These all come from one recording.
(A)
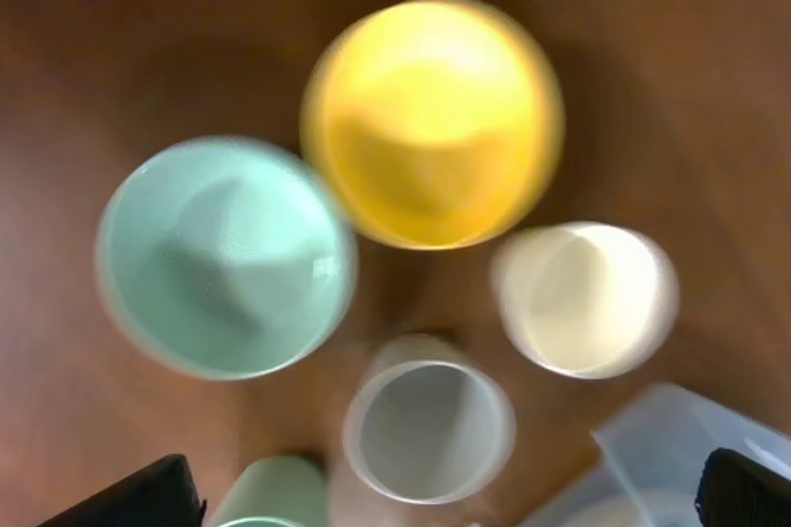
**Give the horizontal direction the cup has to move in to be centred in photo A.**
left

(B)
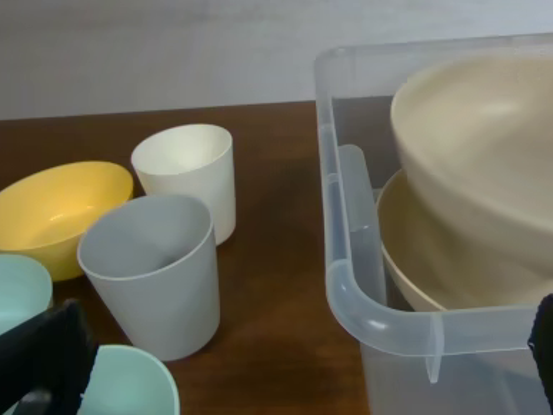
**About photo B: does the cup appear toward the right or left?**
left

